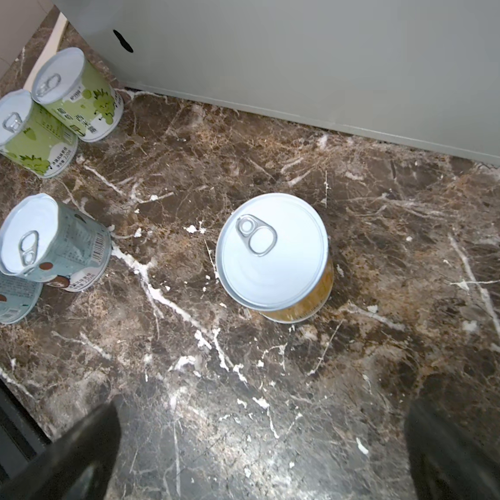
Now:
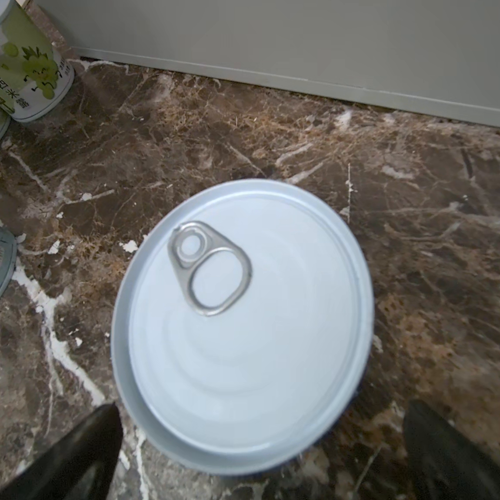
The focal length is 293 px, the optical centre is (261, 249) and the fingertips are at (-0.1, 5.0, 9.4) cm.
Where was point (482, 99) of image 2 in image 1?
[399, 132]
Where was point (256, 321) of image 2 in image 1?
[280, 257]
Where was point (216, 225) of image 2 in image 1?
[258, 215]
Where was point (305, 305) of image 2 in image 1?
[301, 248]
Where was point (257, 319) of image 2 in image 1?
[280, 256]
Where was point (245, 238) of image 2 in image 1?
[272, 221]
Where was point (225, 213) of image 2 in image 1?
[261, 209]
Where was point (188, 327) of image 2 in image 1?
[250, 261]
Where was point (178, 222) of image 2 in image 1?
[239, 215]
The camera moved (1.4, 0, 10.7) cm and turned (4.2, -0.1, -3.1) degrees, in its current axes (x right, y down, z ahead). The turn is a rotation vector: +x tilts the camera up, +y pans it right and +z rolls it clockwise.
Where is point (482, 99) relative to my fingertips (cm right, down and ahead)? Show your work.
In image 1: (399, 132)
Lens distortion: small
Without the rotation = (399, 132) rotated by (-4.2, 0.1, 3.1) degrees = (402, 164)
Disparity in x = 402 - 482 = -80 px
Pixels from centre = 402 - 261 = 141 px
Depth = (focal length × move right - pixels from centre × move ahead) / disparity = (293 × 1.4 - 141 × 10.7) / (-80) = (410.2 - 1508.7) / (-80) = -1098.5 / (-80) = 13.7 cm
Right of the camera ≈ 10.3 cm
Down from the camera ≈ -6.6 cm
Offset = (right, down, depth) - fingertips = (10.3, -6.6, 13.7) - (-0.1, 5.0, 9.4) = (10.4, -11.6, 4.3) cm
Between the fingers? no
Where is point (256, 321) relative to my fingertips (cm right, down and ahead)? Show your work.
In image 1: (280, 257)
Lens distortion: small
Without the rotation = (280, 257) rotated by (-4.2, 0.1, 3.1) degrees = (280, 280)
Disparity in y = 280 - 321 = -41 px
Pixels from centre = 280 - 249 = 31 px
Depth = (focal length × move down - pixels from centre × move ahead) / disparity = (293 × 0 - 31 × 10.7) / (-41) = (0 - 331.7) / (-41) = -331.7 / (-41) = 8.1 cm
Right of the camera = (x - centre x) × depth / focal length = (256 - 261) × 8.1 / 293 = -0.1 cm
Down from the camera = (y - centre y) × depth / focal length = (321 - 249) × 8.1 / 293 = 2.0 cm
Offset = (right, down, depth) - fingertips = (-0.1, 2.0, 8.1) - (-0.1, 5.0, 9.4) = (0.0, -3.0, -1.3) cm
Between the fingers? no
